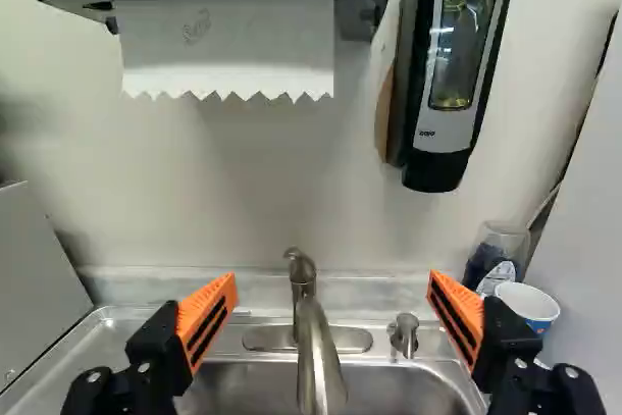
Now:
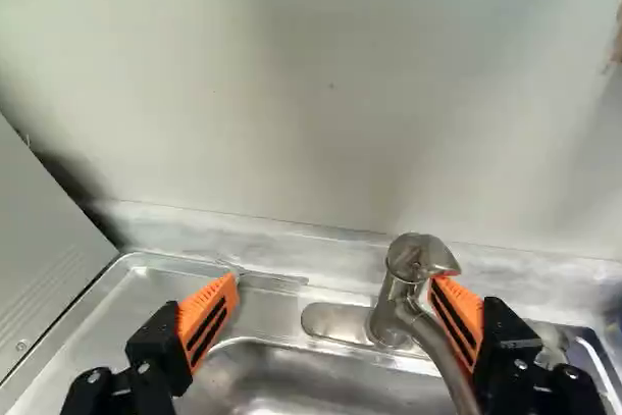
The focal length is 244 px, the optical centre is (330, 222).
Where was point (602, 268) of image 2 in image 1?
hidden
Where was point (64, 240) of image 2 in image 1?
[57, 292]
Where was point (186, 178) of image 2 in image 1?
[158, 242]
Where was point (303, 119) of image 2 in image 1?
[237, 198]
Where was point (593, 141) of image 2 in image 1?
[391, 198]
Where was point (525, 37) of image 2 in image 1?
[337, 156]
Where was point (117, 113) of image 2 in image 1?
[116, 201]
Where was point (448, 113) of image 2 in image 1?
[315, 191]
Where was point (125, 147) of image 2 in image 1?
[116, 223]
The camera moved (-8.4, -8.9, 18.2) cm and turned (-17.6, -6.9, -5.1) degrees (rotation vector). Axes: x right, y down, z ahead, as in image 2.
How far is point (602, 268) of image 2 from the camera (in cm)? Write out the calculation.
Same point in image 1: hidden, so can't triangulate
Estimated depth: about 33.3 cm
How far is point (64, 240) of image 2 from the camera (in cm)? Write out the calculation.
Same point in image 1: (57, 292)
Lens distortion: too large to triangulate
Estimated depth: about 34.8 cm
